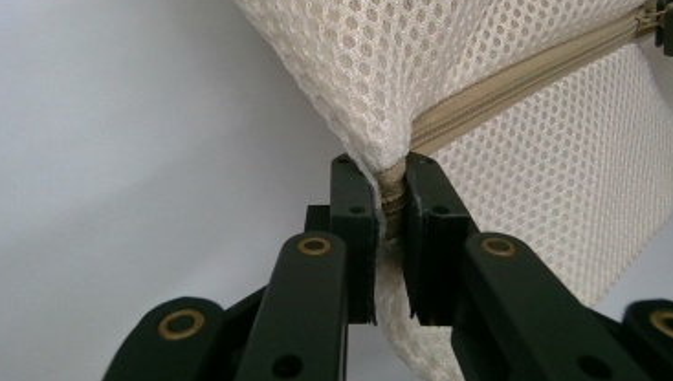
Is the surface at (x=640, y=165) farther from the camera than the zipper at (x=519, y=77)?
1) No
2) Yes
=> 2)
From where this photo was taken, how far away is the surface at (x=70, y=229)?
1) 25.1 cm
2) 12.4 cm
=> 2)
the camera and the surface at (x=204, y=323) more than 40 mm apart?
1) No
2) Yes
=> 2)
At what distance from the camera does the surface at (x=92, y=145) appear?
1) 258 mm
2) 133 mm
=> 2)
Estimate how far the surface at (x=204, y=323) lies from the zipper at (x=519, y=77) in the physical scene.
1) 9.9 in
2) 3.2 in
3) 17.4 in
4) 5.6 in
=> 4)
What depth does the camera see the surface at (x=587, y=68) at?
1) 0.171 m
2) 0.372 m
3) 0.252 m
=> 1)
